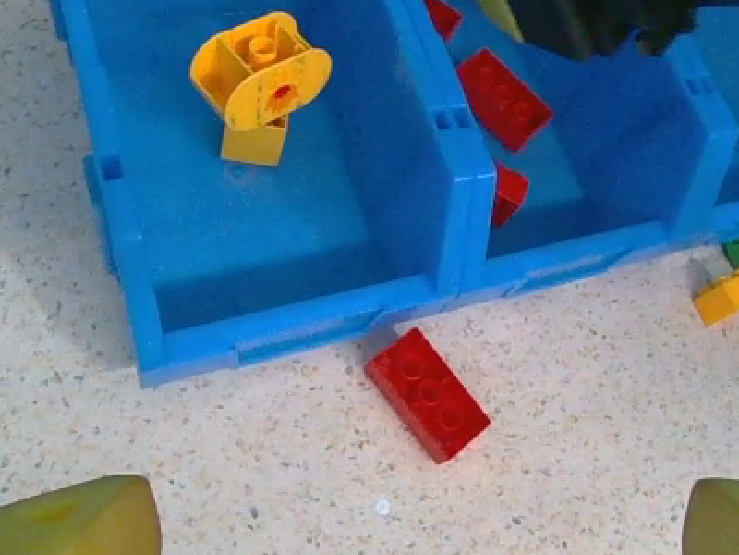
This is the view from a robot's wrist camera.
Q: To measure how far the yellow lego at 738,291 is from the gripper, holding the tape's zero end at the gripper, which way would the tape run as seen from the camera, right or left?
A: right
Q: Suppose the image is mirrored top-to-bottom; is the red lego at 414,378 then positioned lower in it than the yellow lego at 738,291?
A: no
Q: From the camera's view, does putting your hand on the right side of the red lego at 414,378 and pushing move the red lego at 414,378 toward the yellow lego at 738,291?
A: no
